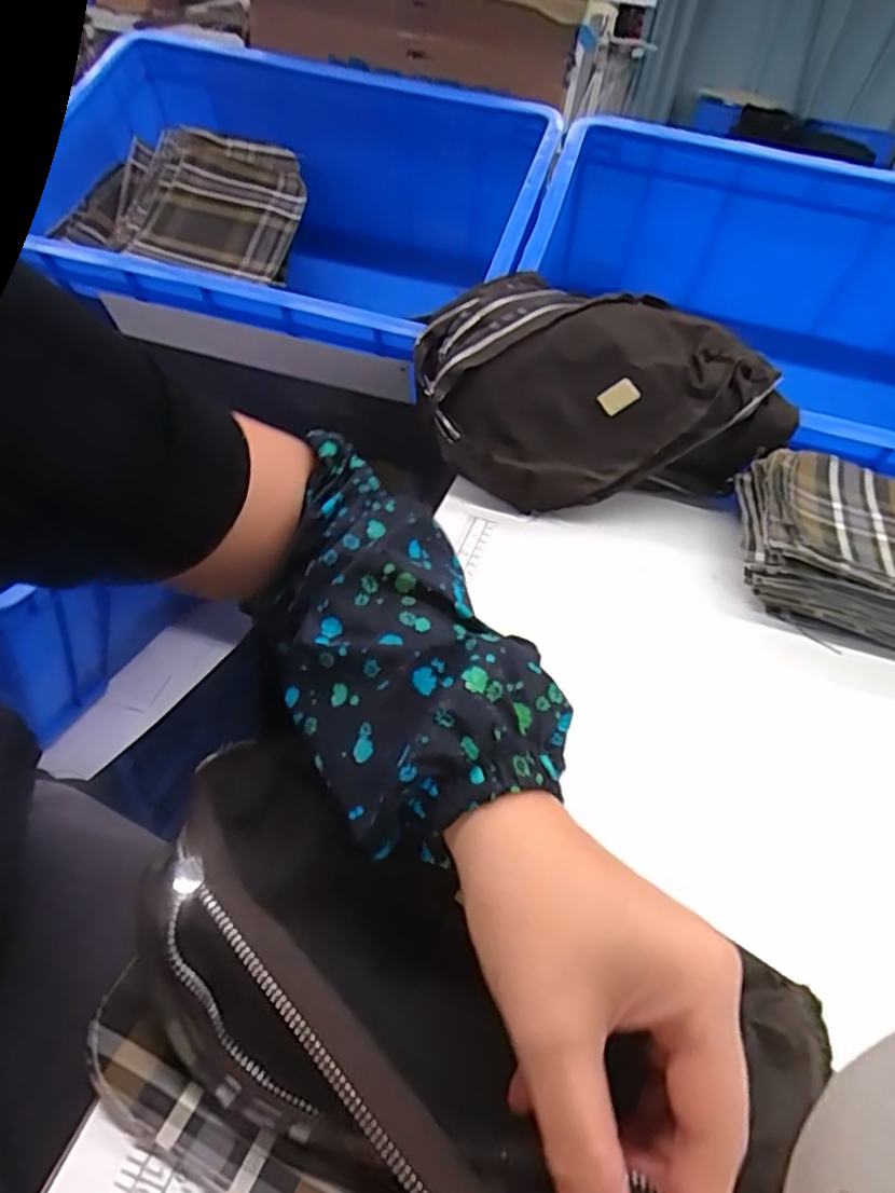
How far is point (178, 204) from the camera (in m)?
0.752
